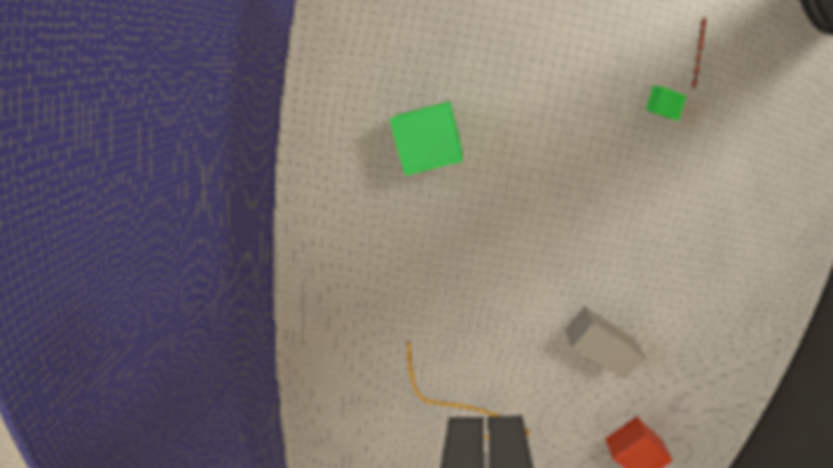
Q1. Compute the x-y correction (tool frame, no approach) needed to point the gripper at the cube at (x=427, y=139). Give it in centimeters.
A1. Left 4.1 centimeters, up 3.7 centimeters

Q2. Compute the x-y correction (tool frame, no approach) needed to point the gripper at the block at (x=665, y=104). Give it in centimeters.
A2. Right 16.3 centimeters, up 7.0 centimeters

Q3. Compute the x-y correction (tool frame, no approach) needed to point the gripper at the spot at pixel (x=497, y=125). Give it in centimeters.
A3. Right 1.6 centimeters, up 4.4 centimeters

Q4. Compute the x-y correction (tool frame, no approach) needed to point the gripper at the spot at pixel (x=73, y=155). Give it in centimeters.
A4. Left 35.1 centimeters, up 5.4 centimeters

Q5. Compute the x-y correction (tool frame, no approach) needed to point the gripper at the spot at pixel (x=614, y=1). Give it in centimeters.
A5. Right 12.0 centimeters, up 16.1 centimeters

